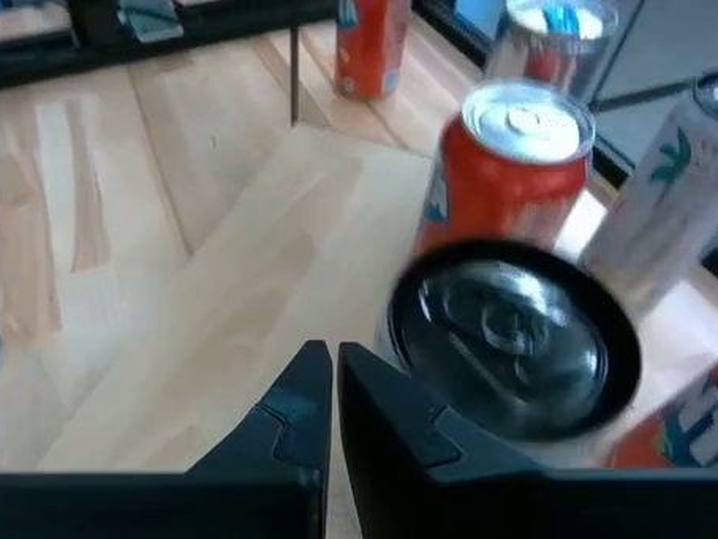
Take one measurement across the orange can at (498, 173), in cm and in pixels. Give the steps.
Actual span ~ 6.0 cm
Edges: (436, 159), (581, 192)
Span in pixels = sqrt((581 - 436)**2 + (192 - 159)**2) = 149 px
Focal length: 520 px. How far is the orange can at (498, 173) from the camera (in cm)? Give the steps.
Depth = focal length * actual span / span in pixels = 520 * 6.0 / 149 = 20.9 cm
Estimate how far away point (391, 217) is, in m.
0.35
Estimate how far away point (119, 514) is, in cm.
3.4
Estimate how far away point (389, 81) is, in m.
0.50
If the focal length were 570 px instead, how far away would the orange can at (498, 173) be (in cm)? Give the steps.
Depth = focal length * actual span / span in pixels = 570 * 6.0 / 149 = 23.0 cm
